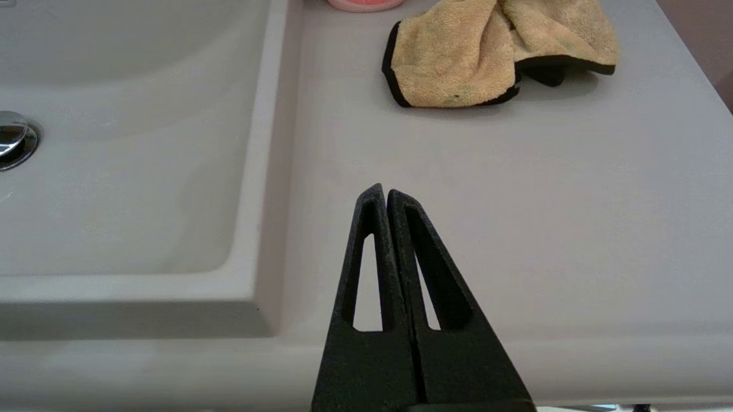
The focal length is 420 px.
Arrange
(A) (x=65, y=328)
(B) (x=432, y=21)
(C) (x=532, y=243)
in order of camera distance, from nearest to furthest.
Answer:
1. (A) (x=65, y=328)
2. (C) (x=532, y=243)
3. (B) (x=432, y=21)

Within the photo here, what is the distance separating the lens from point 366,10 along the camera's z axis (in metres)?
0.41

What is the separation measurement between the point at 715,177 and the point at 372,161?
9.51 inches

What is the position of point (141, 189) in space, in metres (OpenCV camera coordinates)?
(-0.186, -0.013, 0.341)

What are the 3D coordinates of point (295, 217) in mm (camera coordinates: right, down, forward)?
(-48, 8, 284)

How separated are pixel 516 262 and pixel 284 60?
21.5 cm

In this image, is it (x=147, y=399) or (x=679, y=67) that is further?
(x=679, y=67)

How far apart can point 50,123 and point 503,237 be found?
1.455ft

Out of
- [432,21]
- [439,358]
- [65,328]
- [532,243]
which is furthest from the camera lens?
[432,21]

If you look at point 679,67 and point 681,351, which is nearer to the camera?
point 681,351

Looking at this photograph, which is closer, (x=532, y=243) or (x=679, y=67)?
(x=532, y=243)

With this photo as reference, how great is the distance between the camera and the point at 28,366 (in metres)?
0.22

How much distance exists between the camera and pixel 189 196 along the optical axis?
1.068 ft

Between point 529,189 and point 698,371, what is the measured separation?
140 millimetres

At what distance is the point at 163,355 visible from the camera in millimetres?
225

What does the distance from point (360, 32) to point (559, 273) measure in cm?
27.4

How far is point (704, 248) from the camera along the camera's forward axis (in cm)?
26.5

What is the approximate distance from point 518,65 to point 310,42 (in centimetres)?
18.6

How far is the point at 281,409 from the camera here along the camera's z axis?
22.3cm

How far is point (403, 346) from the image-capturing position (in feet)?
0.25

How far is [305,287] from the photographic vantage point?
10.01 inches

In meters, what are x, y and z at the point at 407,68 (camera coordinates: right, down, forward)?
(0.033, -0.109, 0.334)

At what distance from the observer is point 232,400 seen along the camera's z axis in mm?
224
